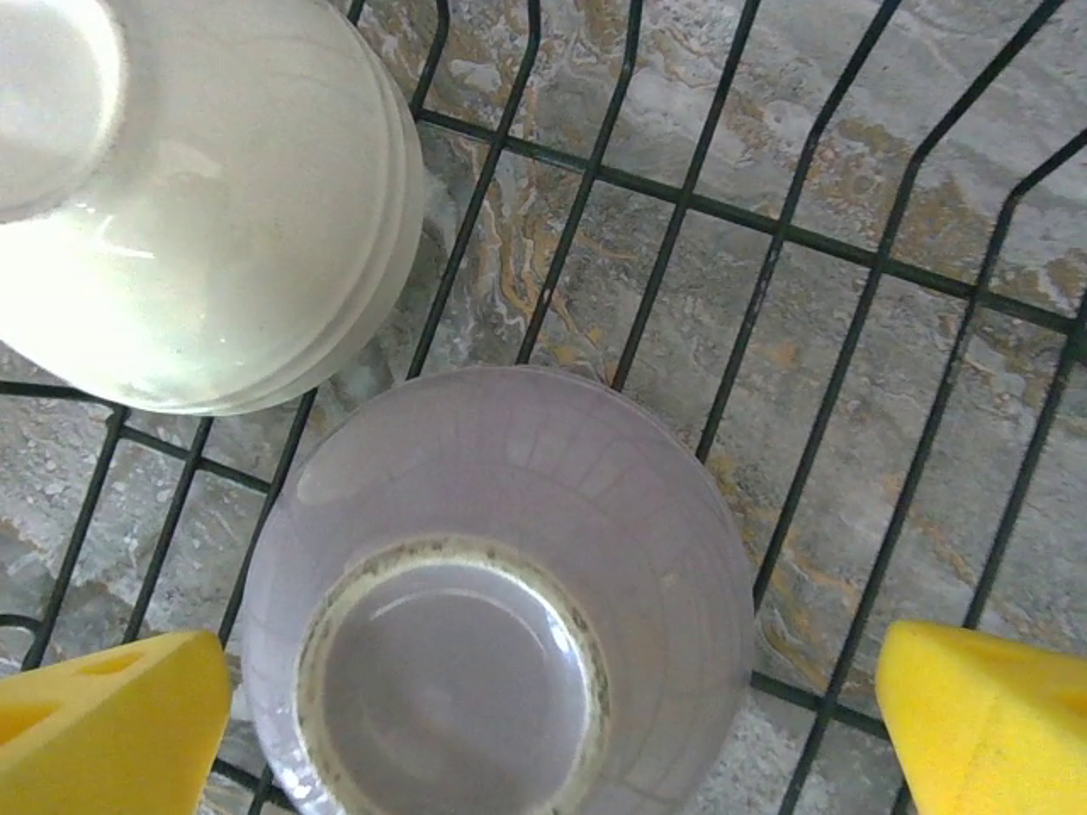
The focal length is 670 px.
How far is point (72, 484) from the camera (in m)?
0.211
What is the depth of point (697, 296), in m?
0.191
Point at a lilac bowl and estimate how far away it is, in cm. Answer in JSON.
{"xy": [500, 623], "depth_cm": 10.3}
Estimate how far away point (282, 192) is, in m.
0.129
